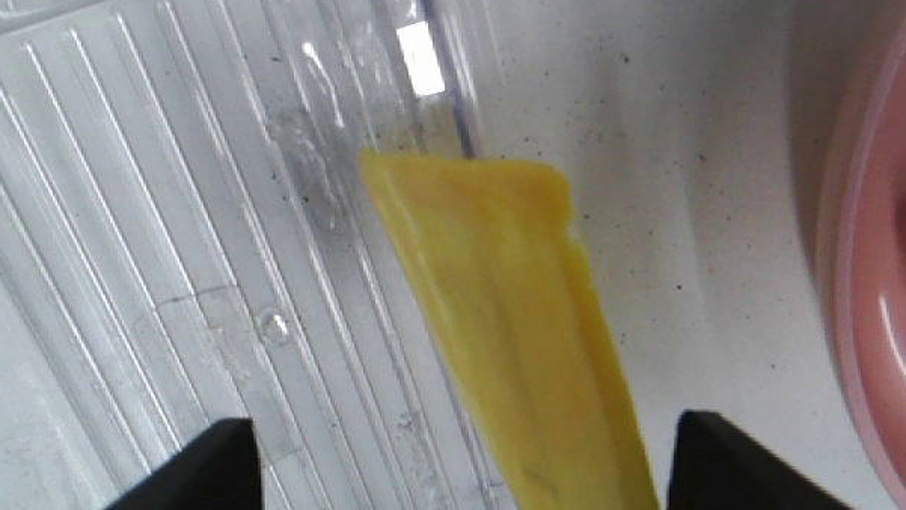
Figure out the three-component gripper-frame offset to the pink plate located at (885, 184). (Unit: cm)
It needs 8.4 cm right, 3.6 cm up and 4.2 cm forward.

